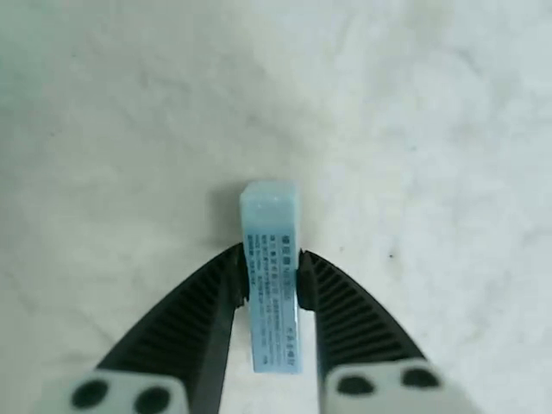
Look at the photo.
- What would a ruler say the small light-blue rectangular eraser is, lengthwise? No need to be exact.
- 6 cm
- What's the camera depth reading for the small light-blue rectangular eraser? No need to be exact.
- 12 cm
